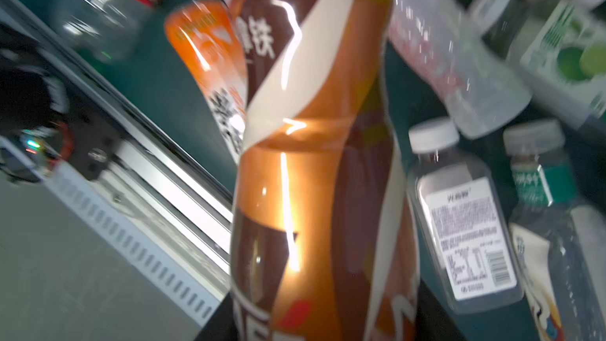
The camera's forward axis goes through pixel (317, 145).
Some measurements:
Hey, could you tell me where the white printed label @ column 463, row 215 sits relative to the gripper camera? Give me x, y, z in meters, with the axes defined as x right, y down, z forward.
(0.118, 0.065, 0.222)
